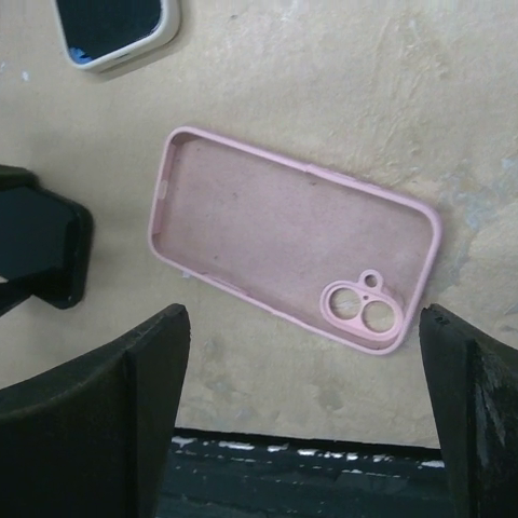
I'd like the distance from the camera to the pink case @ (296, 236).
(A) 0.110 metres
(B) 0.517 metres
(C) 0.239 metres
(C) 0.239 metres
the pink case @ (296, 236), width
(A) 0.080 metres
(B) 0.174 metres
(A) 0.080 metres
